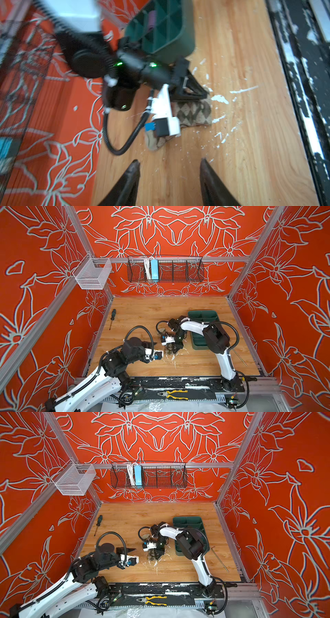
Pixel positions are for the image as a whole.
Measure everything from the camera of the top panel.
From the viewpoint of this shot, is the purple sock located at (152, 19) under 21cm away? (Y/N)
N
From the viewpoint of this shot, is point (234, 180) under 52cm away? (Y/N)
Y
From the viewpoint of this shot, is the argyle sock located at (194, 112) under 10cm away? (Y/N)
N
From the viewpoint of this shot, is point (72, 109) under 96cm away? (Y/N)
Y
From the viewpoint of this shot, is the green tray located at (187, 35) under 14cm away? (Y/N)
N
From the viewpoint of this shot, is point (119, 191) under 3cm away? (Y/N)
N
